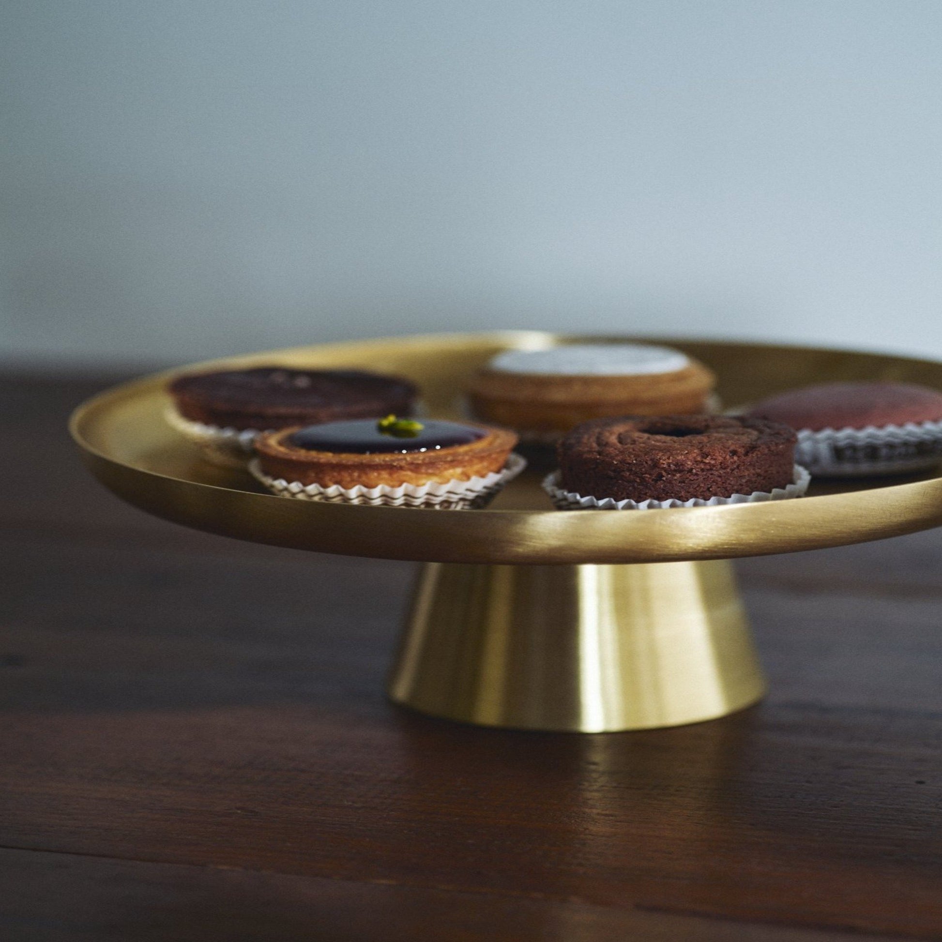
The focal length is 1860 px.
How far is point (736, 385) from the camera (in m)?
0.654
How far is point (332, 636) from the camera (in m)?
0.625
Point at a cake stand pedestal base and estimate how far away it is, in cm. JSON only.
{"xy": [578, 645], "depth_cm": 53.0}
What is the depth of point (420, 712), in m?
0.554
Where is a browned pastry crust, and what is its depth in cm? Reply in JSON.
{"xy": [383, 463], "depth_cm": 49.6}
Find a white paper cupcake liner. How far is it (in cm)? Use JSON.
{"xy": [401, 492], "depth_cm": 49.8}
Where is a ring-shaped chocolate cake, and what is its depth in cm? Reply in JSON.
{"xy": [676, 457], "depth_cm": 48.6}
